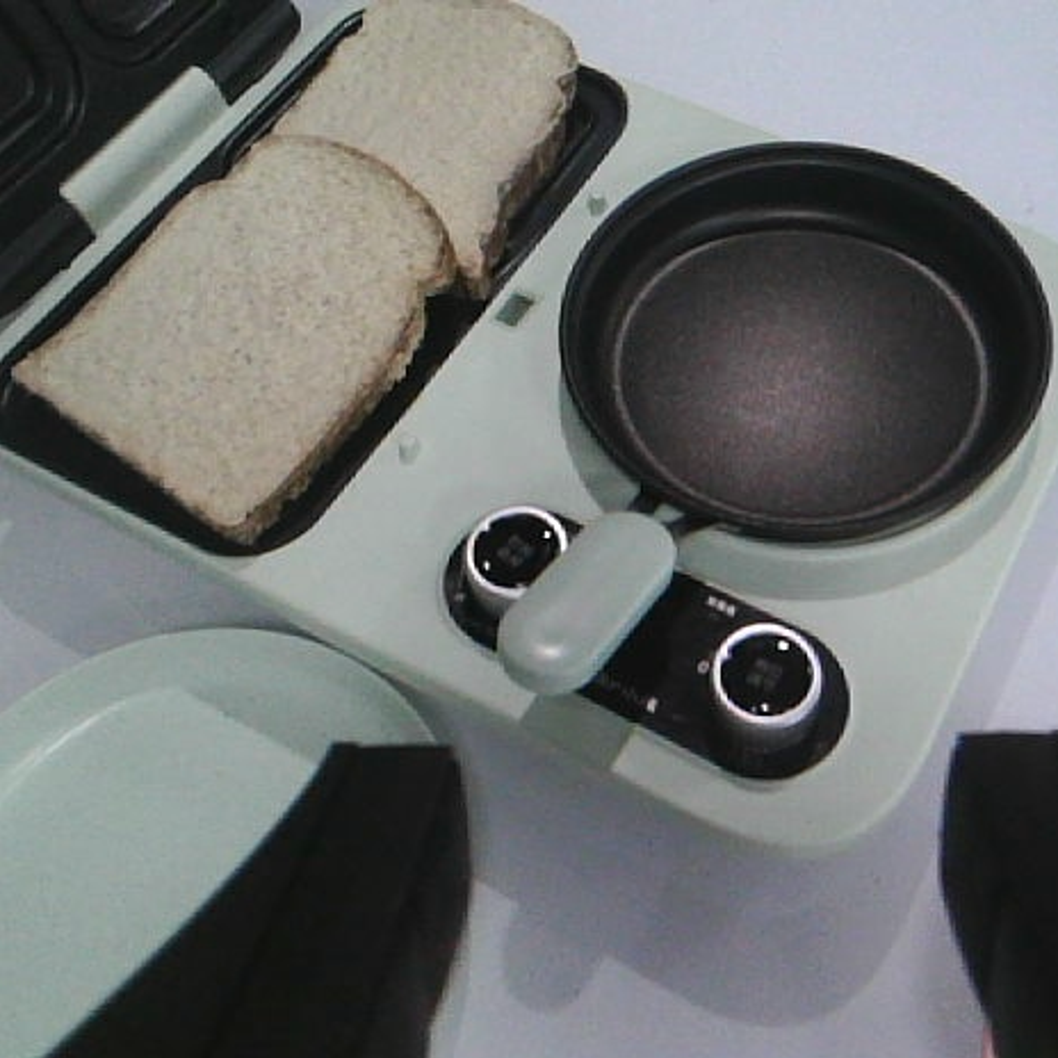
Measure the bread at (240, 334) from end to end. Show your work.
True span ≈ 13.2 cm
Edges: (128, 461), (387, 169)
Span in pixels = sqrt((387 - 128)^2 + (461 - 169)^2) = 390 px
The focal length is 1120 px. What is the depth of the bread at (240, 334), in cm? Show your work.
Distance from the camera = focal length * true span / span in pixels = 1120 * 13.2 / 390 = 37.9 cm
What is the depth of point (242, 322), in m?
0.38
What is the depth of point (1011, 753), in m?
0.10
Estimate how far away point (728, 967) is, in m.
0.35
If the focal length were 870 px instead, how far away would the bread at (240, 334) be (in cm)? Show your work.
Distance from the camera = focal length * true span / span in pixels = 870 * 13.2 / 390 = 29.4 cm
